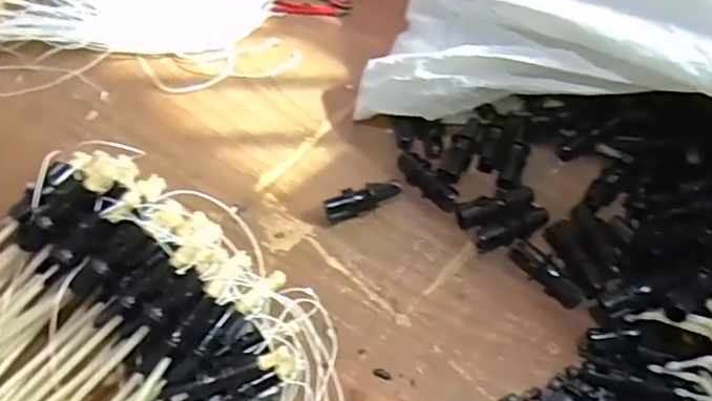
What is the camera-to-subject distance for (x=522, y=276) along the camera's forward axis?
50.1cm

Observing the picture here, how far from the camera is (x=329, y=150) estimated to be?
56.8 cm

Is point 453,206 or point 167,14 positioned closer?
point 453,206

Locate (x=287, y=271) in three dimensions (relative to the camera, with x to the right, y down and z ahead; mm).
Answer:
(-57, 59, 504)

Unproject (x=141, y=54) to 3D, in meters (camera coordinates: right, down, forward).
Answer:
(-0.224, -0.153, 0.633)

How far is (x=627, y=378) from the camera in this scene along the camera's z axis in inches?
16.79

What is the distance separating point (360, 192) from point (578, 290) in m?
0.19

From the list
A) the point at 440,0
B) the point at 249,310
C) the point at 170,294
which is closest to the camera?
the point at 170,294

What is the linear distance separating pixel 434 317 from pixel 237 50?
1.126 ft

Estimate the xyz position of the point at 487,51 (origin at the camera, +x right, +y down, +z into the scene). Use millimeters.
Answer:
(108, -122, 498)

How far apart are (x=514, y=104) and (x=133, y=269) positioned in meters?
0.37

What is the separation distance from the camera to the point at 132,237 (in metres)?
0.42

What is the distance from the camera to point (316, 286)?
1.625 feet

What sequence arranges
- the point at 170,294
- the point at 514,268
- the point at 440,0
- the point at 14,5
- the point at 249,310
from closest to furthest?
the point at 170,294 → the point at 249,310 → the point at 514,268 → the point at 440,0 → the point at 14,5

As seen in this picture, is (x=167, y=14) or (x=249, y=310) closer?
(x=249, y=310)

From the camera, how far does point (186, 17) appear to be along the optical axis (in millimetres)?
655

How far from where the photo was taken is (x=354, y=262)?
505 mm

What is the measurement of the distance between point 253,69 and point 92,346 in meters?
0.31

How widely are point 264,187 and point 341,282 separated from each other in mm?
119

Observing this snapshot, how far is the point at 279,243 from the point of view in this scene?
1.692 feet

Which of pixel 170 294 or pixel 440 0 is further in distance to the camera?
pixel 440 0

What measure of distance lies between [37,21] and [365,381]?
49.1 cm

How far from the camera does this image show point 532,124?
0.56 metres
